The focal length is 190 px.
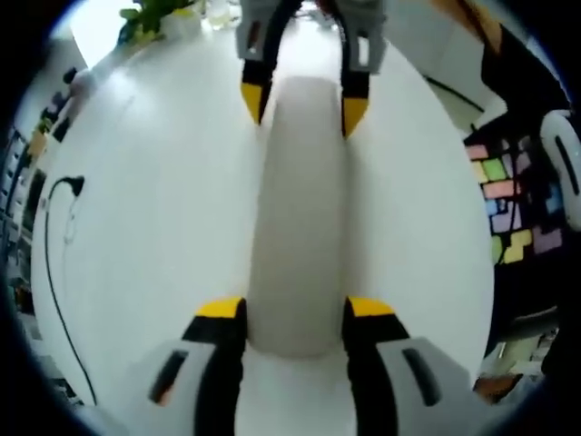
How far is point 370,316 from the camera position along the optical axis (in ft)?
0.255

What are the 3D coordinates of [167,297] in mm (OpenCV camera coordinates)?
(-102, 65, 115)

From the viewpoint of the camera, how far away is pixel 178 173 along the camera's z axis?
0.495 feet

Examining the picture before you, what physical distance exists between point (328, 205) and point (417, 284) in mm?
98

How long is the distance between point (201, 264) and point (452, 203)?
235 millimetres

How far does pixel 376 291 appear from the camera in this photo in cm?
11.9

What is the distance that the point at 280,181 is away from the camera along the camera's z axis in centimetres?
11.5

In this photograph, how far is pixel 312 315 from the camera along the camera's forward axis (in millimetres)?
93

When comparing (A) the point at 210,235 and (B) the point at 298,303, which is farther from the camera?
(A) the point at 210,235

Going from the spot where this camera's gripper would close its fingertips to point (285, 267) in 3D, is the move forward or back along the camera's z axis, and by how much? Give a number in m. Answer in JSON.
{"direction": "back", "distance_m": 0.025}

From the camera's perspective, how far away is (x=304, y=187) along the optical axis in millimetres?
114

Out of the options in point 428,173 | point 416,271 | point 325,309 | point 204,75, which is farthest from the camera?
point 204,75

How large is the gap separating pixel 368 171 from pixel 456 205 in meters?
0.107

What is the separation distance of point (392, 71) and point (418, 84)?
0.165 feet

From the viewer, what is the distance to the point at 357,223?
0.136 m

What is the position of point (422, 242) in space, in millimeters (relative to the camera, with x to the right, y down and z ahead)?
(106, 23, 131)

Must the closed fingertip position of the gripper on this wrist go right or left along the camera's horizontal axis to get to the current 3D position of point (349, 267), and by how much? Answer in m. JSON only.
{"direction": "right", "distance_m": 0.040}

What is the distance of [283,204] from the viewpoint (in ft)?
0.362

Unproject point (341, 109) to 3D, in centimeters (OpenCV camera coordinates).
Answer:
(3.9, -8.9, 13.9)

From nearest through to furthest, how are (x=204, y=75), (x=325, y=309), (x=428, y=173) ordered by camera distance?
(x=325, y=309)
(x=428, y=173)
(x=204, y=75)

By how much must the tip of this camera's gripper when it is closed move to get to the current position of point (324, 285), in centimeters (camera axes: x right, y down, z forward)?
(1.8, -1.2, -2.7)

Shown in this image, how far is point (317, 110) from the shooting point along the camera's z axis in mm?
135

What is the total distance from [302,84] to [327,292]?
173 mm

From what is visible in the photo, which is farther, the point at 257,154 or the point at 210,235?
the point at 257,154

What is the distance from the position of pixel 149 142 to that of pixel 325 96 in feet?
0.679

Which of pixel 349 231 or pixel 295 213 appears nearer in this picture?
pixel 295 213

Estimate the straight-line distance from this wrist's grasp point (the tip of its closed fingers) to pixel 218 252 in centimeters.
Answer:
5.8
